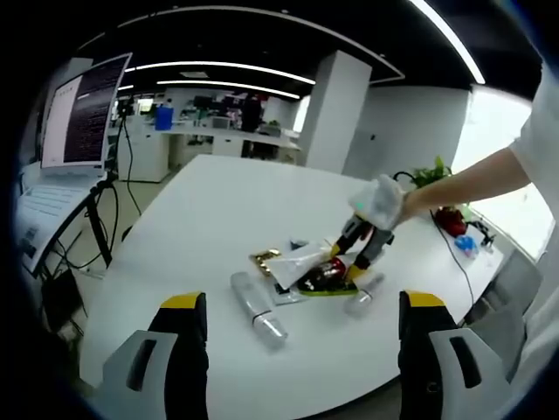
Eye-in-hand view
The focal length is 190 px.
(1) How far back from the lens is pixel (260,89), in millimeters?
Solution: 4780 mm
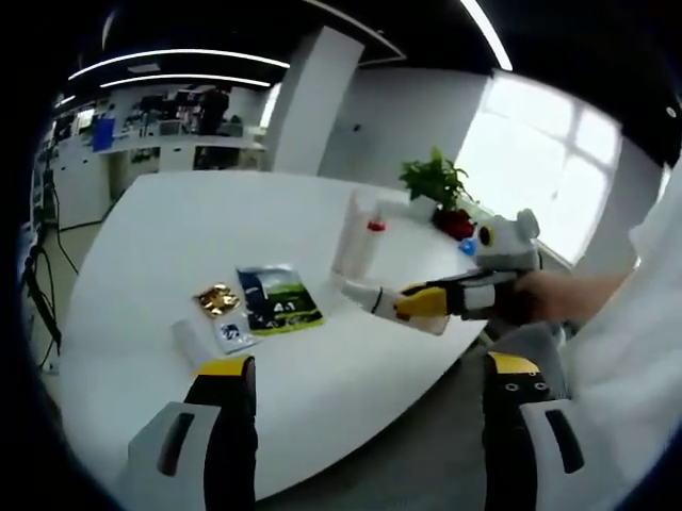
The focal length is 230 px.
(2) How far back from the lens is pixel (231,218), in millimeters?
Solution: 516 mm
